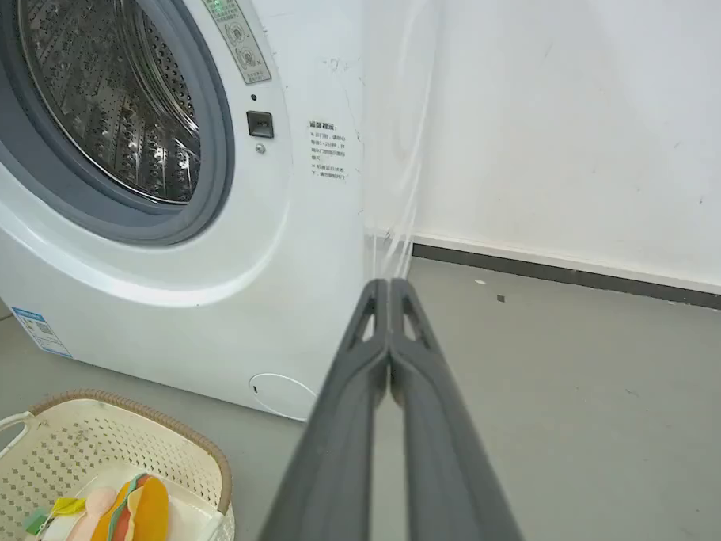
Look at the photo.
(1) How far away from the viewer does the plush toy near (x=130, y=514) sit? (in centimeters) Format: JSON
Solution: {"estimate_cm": 46.0}
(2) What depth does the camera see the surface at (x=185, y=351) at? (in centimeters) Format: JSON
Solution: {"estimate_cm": 57.5}
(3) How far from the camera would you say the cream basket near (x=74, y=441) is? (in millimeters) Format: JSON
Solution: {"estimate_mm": 542}
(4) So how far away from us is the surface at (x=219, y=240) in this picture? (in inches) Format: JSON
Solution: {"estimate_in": 17.6}
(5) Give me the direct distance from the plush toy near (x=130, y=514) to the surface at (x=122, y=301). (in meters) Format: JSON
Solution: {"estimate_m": 0.262}
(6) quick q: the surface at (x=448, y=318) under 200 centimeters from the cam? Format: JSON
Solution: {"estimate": true}
